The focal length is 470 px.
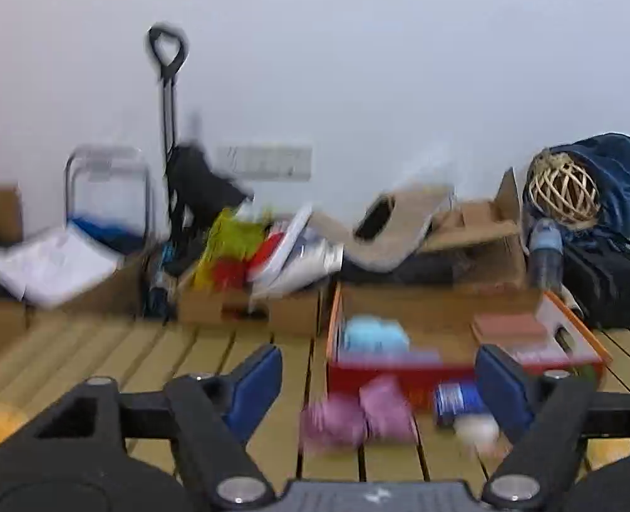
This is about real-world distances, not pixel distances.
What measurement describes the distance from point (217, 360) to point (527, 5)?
3.807 feet

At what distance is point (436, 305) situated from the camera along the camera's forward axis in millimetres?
689

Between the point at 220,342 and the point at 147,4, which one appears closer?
the point at 220,342

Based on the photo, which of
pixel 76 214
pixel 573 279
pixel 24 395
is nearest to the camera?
pixel 24 395

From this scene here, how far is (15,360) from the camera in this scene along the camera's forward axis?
1.879 ft

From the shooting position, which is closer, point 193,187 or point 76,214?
point 193,187

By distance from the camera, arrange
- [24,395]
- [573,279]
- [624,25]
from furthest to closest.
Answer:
[624,25] > [573,279] > [24,395]

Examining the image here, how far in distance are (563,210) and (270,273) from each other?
0.758 meters

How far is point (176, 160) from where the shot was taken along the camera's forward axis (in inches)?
40.26

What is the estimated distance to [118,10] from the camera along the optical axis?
3.742ft

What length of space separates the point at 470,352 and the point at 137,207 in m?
1.022

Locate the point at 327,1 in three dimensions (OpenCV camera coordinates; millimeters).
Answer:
(16, -665, 1098)

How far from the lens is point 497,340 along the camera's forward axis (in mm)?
611

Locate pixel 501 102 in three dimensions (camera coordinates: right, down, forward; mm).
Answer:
(488, -411, 1125)

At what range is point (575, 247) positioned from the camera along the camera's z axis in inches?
33.51

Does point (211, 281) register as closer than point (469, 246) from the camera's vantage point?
Yes

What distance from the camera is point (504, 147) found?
1156 millimetres

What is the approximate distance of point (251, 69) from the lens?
1.168m

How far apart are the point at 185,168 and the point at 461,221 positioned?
66.3cm

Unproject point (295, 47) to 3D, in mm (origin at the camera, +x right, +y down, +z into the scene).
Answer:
(-64, -544, 1142)

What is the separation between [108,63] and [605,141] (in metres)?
1.380

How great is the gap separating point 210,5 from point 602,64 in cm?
111.3

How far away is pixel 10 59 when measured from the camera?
3.916 feet
